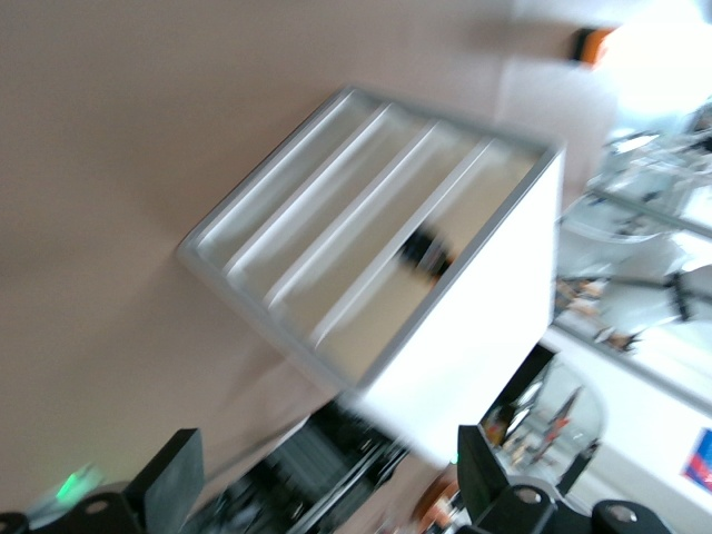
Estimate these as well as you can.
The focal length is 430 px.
The distance from the camera to the cabinet @ (423, 279) comes out to 37.2 cm.
Comparing how far point (385, 97) and point (436, 85) are from the camera, the nearer is point (385, 97).
Point (324, 455) lies at roughly 84.6 cm from the camera.
The photo places point (500, 350) at a depth of 50.2 cm.
